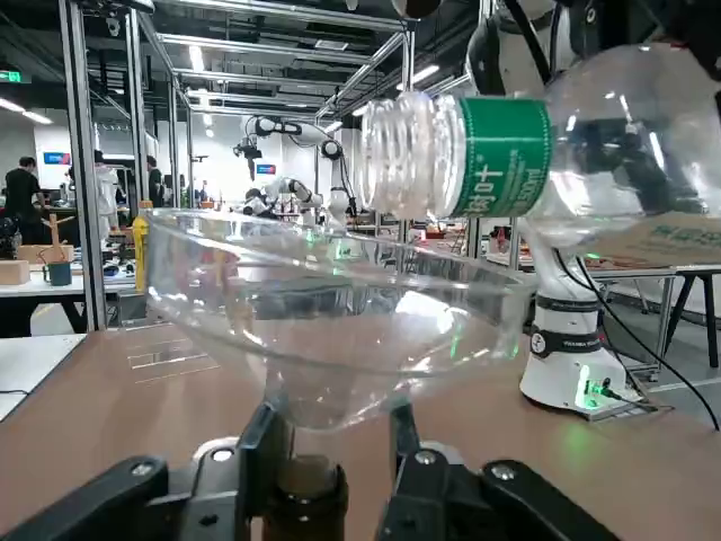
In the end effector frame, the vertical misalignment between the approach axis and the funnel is 1.8 in up.
